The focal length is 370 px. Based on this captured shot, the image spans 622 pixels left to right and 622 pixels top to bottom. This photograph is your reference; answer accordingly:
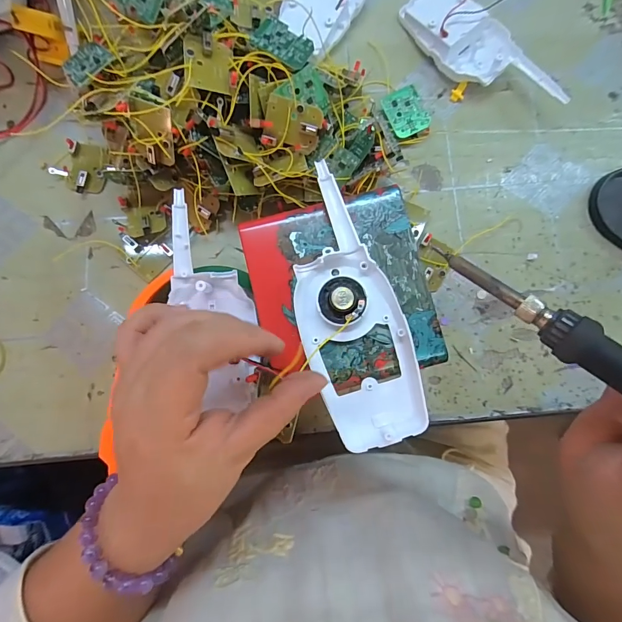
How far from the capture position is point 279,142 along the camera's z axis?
0.28 meters

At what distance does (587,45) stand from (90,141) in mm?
473

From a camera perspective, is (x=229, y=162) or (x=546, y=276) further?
(x=546, y=276)

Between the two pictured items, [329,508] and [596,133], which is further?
[596,133]

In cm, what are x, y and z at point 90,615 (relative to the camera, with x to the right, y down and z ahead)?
(-13.4, 18.5, 22.8)

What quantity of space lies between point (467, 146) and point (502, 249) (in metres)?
0.10

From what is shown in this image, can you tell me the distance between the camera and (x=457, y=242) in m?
0.33

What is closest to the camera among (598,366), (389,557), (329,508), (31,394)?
(598,366)

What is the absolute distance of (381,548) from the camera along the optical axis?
227 mm

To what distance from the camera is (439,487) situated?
13.12 inches

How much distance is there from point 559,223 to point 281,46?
0.903ft

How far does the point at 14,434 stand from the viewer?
31.0 centimetres

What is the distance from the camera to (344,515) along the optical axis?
0.26m

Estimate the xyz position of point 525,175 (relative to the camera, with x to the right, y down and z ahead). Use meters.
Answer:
(0.195, -0.123, 0.332)

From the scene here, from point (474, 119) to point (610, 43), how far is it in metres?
0.15

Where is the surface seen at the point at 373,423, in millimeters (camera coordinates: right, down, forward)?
(36, 64, 213)

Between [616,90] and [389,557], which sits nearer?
[389,557]

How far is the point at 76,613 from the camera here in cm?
22.4

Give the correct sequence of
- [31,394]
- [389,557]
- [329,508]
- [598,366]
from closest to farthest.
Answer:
[598,366]
[389,557]
[329,508]
[31,394]

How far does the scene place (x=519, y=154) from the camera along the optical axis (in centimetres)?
33.4

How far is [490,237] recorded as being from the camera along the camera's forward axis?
0.32m

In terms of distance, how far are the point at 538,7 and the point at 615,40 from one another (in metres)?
0.08

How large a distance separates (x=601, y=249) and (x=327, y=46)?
0.995 ft
